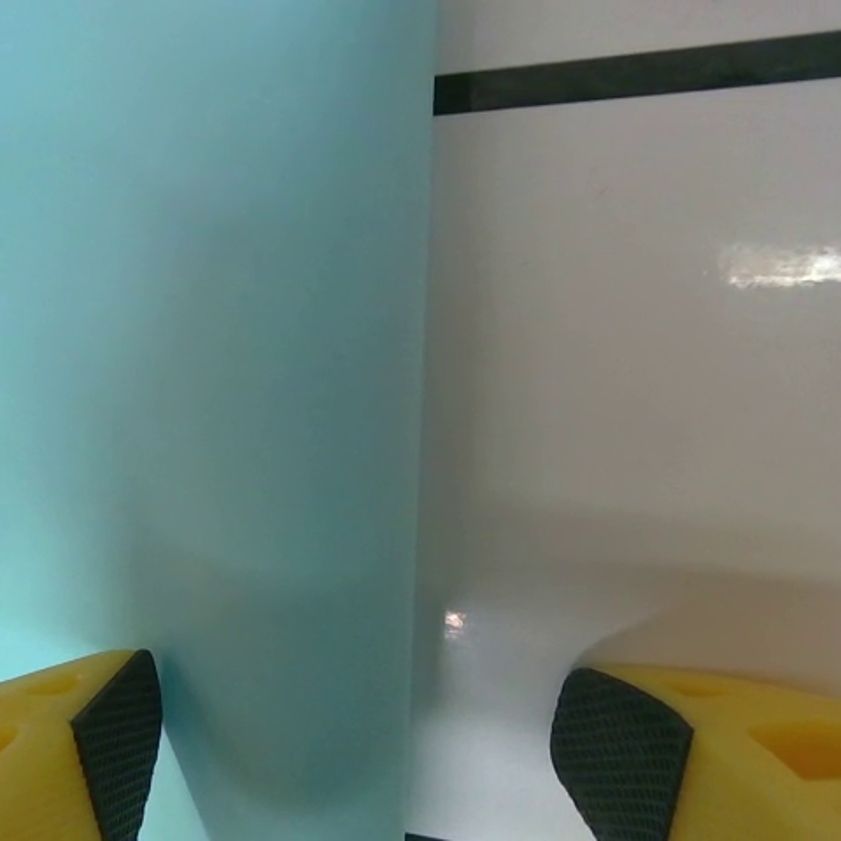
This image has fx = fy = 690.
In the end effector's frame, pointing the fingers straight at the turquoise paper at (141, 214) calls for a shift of 3 cm to the left and 6 cm up.
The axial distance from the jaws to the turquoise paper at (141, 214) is 1 cm.
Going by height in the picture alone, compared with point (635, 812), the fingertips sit higher.
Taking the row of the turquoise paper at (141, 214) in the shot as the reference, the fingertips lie below it.
